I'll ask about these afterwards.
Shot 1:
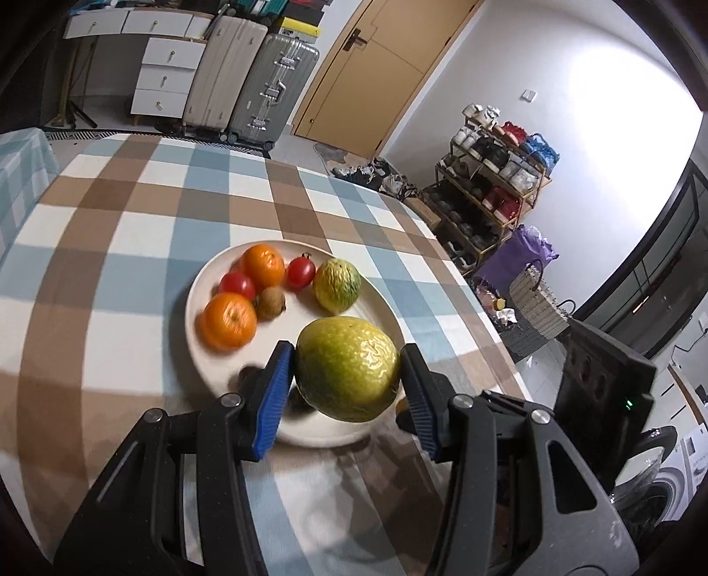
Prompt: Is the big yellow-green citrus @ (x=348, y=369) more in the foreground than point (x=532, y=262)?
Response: Yes

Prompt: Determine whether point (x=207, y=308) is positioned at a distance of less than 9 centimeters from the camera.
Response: No

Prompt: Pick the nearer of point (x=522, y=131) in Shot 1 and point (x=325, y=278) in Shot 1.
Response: point (x=325, y=278) in Shot 1

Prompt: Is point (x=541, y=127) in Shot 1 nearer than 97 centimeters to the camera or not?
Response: No

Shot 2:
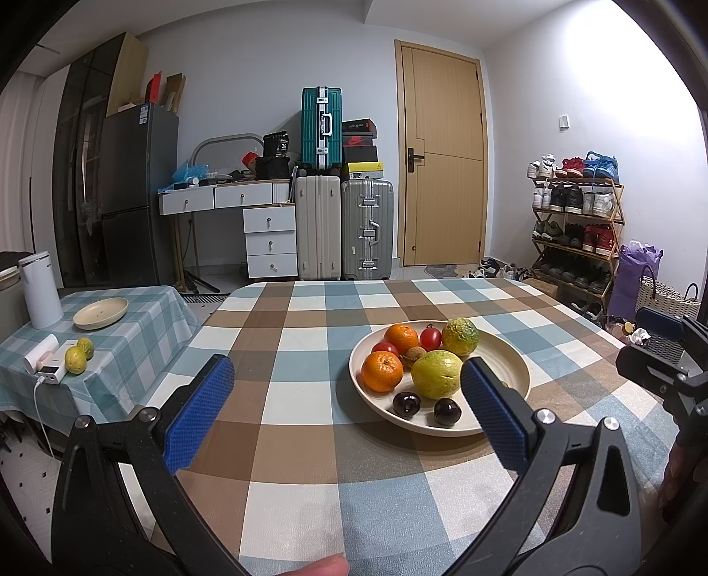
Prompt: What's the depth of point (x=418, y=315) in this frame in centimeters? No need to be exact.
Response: 45

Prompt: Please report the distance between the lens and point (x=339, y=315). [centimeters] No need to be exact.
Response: 45

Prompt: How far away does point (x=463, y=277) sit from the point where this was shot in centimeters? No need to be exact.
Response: 227

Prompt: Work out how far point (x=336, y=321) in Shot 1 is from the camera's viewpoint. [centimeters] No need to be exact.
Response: 11

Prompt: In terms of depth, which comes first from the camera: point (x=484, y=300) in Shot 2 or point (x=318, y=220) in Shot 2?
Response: point (x=484, y=300) in Shot 2

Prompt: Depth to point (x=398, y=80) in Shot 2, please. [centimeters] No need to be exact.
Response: 202

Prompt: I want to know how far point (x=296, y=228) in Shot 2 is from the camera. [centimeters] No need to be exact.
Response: 180

